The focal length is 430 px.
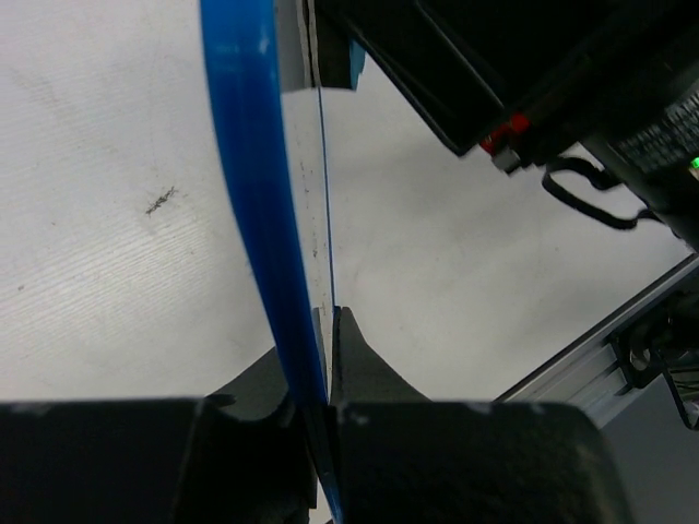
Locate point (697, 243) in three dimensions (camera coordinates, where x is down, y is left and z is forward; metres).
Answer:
(-0.010, -0.147, 0.178)

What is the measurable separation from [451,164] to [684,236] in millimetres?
245

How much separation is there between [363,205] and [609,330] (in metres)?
0.306

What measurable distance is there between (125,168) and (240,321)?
0.142 m

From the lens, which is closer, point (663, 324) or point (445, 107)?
point (445, 107)

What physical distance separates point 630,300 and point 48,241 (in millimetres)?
552

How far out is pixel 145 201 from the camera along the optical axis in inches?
12.54

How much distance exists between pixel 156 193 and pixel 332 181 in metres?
0.140

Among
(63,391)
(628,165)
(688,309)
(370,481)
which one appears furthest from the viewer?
(688,309)

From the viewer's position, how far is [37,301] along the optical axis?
0.292 meters

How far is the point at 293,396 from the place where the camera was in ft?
0.242

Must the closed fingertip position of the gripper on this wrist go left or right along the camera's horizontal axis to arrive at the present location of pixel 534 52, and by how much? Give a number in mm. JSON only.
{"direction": "right", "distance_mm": 67}

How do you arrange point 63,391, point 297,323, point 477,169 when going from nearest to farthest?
point 297,323 < point 63,391 < point 477,169

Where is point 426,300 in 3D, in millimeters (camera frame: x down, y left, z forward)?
(31, -71, 388)

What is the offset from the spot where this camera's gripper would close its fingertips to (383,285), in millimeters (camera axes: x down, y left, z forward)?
(-1, -37, 226)

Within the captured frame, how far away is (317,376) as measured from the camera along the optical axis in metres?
0.073

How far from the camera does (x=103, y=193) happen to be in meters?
0.310

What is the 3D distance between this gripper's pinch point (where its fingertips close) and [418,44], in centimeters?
10.5

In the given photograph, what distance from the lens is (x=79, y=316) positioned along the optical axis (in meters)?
0.299

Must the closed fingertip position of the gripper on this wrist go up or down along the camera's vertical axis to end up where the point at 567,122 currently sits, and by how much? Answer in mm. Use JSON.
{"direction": "up", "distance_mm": 67}

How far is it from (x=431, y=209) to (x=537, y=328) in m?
0.163

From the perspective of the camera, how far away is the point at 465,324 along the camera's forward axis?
40.0 centimetres

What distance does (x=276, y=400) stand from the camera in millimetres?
72

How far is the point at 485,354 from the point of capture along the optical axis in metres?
0.405

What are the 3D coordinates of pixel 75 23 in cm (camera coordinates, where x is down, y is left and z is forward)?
(-17.9, 19.9, 31.1)

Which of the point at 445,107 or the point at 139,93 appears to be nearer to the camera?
the point at 445,107
